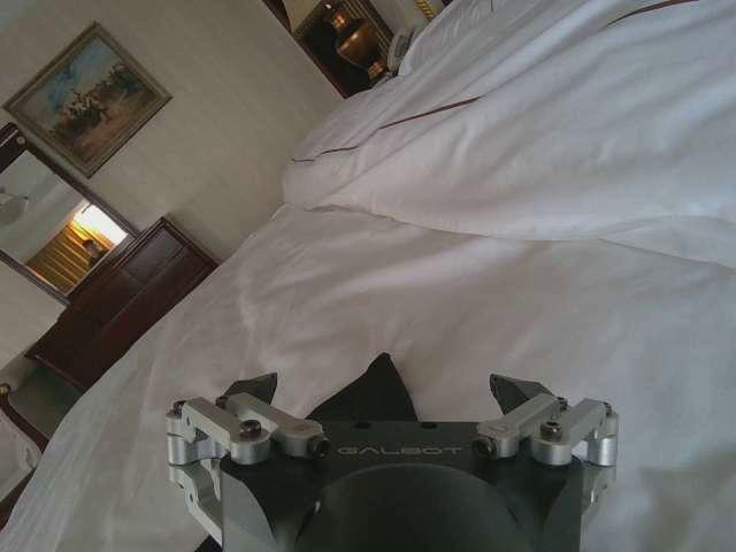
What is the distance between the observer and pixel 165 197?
10.637ft

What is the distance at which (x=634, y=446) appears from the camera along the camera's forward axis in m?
0.213

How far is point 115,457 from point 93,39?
3.185 meters

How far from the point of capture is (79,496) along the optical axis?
28.05 inches

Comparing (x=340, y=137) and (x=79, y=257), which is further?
(x=79, y=257)

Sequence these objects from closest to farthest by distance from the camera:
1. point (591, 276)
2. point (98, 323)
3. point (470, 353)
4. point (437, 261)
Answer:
point (591, 276) → point (470, 353) → point (437, 261) → point (98, 323)

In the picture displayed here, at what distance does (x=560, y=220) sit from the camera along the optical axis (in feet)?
1.097

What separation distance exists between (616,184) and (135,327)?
3100mm

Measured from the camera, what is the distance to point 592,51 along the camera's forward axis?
0.323 m

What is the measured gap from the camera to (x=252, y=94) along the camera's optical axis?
331.8 cm

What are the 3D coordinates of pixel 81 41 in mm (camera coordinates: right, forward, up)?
(-1844, 2916, 1551)

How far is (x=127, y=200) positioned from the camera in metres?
3.165

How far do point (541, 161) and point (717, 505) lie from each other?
24.8 centimetres

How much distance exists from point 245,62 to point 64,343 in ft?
7.445

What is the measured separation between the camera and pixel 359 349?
45.2cm

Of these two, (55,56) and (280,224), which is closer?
(280,224)

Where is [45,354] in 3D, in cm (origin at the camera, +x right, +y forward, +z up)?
(-196.5, 275.8, -46.8)

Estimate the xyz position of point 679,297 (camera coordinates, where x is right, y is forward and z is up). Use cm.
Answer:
(17.3, 24.6, -1.0)

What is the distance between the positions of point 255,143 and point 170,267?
1.149 meters

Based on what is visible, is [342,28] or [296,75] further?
[296,75]

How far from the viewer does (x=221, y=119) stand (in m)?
3.278

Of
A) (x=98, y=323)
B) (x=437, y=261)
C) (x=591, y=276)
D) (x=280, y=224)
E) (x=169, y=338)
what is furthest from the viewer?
(x=98, y=323)

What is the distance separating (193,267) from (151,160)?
0.889 metres
